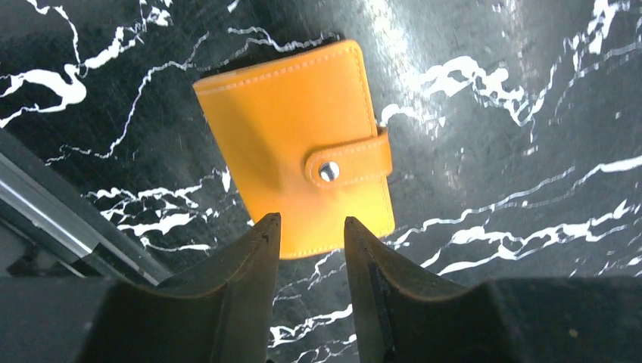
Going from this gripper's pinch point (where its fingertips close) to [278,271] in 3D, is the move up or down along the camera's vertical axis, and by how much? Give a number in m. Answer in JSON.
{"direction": "down", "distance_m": 0.041}

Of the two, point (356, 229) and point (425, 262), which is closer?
point (356, 229)

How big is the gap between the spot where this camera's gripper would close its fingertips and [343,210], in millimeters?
27

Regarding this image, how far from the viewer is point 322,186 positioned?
0.515 feet

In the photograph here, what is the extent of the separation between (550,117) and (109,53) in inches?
8.58

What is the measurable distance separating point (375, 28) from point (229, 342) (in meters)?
0.14

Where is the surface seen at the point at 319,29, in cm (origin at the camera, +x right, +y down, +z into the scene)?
(0.2, -6.8, 14.3)

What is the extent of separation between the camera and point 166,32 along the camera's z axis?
142mm

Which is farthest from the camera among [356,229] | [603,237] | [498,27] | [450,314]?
[603,237]

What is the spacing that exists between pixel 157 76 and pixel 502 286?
162mm

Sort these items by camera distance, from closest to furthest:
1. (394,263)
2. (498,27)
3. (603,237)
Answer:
(394,263) → (498,27) → (603,237)

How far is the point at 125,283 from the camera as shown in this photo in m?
0.04

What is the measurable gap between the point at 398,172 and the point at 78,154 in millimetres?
172

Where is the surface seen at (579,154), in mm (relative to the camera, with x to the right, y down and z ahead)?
(149, -17, 182)

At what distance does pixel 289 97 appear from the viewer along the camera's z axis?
0.14m

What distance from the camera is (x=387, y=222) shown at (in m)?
0.18

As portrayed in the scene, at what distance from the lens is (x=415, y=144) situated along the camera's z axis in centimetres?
17.5

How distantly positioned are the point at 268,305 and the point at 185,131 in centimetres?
9.9

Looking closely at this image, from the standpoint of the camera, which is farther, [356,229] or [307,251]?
[307,251]

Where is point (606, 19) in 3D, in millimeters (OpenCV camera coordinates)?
(131, -74, 145)

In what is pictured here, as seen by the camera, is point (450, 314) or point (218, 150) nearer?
point (450, 314)

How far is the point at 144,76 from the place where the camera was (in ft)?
0.50

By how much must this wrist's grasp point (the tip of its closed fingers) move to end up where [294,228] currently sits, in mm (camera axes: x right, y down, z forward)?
(-8, 5, 26)

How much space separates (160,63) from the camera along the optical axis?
14.8 centimetres

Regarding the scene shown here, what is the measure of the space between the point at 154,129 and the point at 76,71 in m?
0.04

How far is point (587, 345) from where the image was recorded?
30 millimetres

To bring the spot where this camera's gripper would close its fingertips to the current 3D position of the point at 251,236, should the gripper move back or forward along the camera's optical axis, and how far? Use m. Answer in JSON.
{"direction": "back", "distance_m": 0.034}
